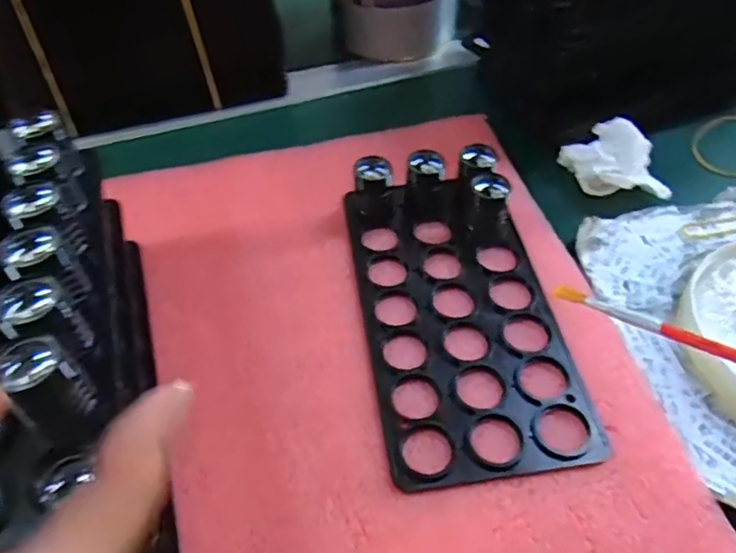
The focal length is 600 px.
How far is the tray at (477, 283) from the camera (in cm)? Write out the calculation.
Endpoints: (451, 180), (503, 478)
Actual size ~ 16.2 cm
Size in pixels = sqrt((503 - 451)**2 + (478 - 180)**2) = 303 px
Distance = focal length * actual size / size in pixels = 600 * 16.2 / 303 = 32.1 cm
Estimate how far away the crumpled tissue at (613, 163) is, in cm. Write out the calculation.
Endpoints: (560, 148), (671, 196)
Actual size ~ 7.8 cm
Size in pixels = sqrt((671 - 560)**2 + (196 - 148)**2) = 121 px
Distance = focal length * actual size / size in pixels = 600 * 7.8 / 121 = 38.7 cm
